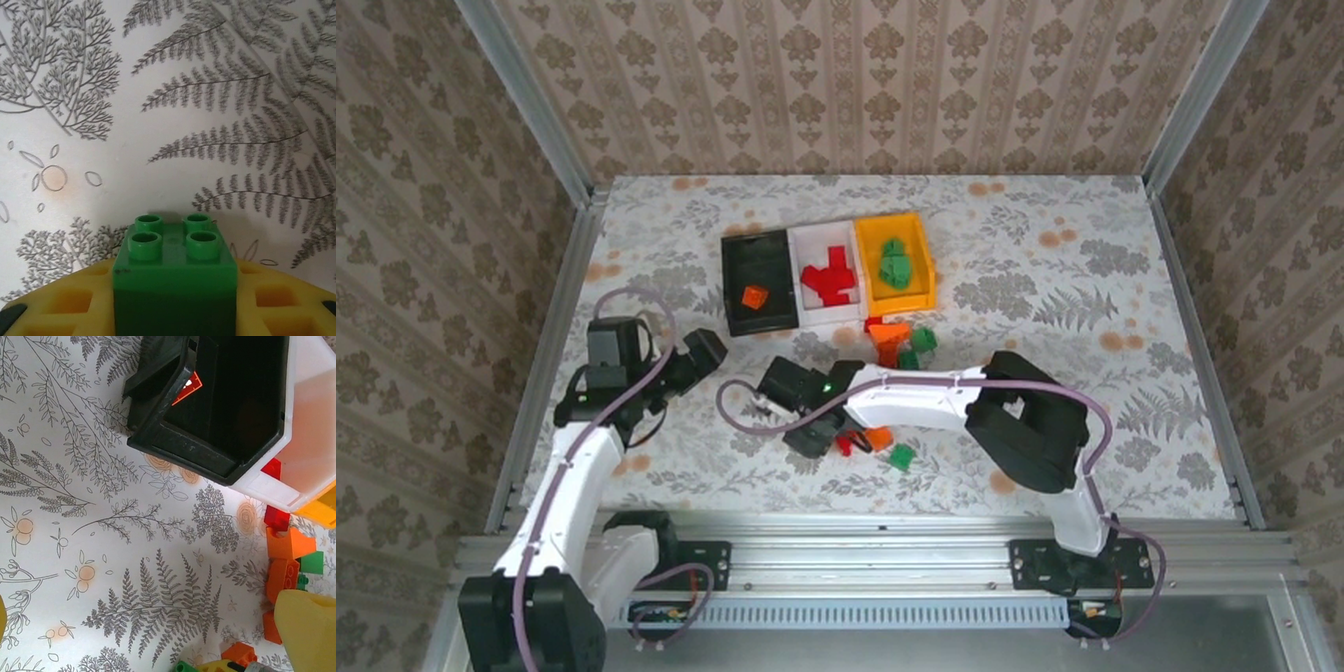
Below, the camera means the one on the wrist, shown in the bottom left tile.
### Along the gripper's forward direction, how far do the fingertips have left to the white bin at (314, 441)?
250 millimetres

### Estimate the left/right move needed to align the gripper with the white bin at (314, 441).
right 209 millimetres

